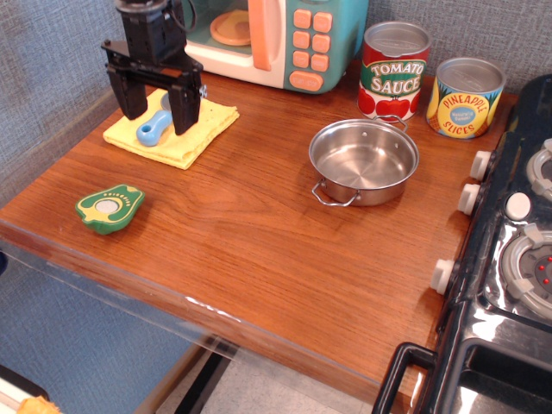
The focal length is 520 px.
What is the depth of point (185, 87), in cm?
42.9
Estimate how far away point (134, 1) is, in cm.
39.9
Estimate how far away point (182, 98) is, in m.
0.434
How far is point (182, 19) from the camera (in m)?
0.441
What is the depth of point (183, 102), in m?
0.436
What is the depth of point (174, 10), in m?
0.428
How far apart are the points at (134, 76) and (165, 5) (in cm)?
7.5
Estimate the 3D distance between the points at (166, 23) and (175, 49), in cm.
2.6
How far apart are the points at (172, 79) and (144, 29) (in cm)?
4.8
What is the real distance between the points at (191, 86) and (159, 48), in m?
0.039
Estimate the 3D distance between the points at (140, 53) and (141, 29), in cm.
2.2
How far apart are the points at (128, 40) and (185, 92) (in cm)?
6.1
